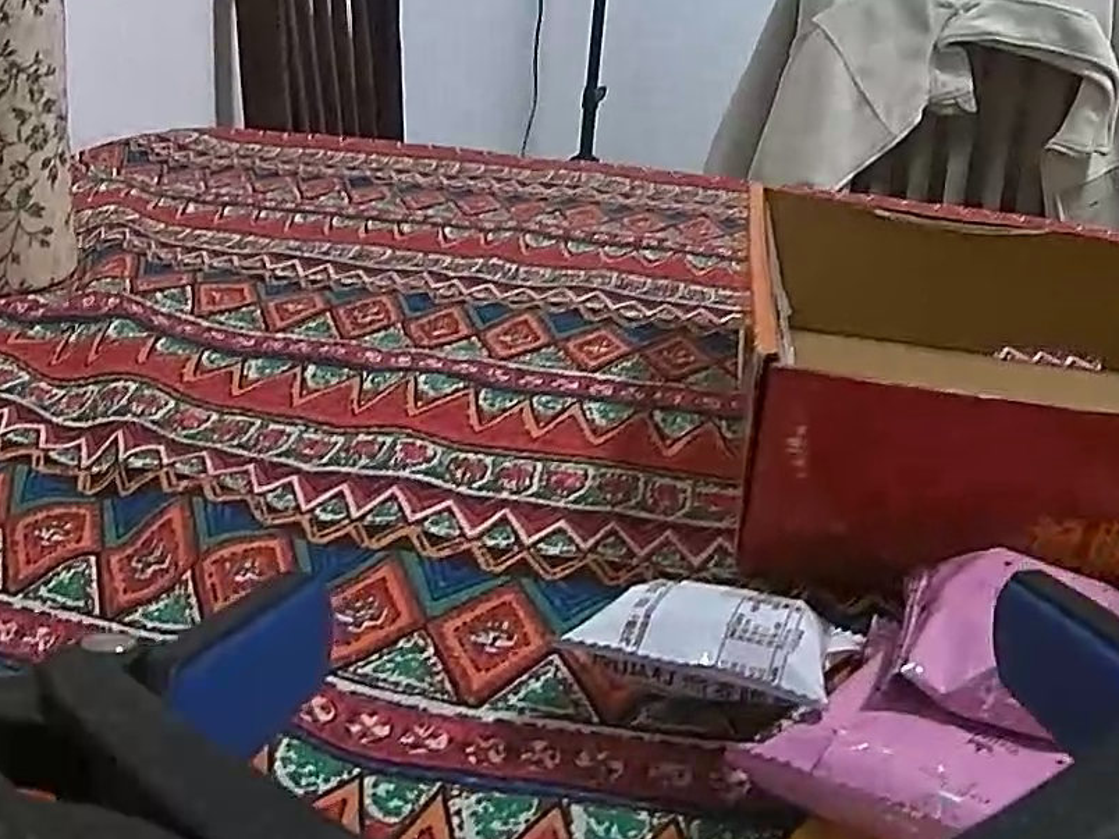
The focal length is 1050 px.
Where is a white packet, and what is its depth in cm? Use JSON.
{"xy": [716, 644], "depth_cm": 23.2}
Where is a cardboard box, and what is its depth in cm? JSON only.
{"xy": [901, 450], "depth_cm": 28.9}
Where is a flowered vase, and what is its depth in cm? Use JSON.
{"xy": [4, 73], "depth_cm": 41.2}
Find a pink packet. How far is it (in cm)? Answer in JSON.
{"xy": [948, 662], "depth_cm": 22.8}
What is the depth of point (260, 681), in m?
0.11
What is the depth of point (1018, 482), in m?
0.29
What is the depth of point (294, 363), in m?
0.42
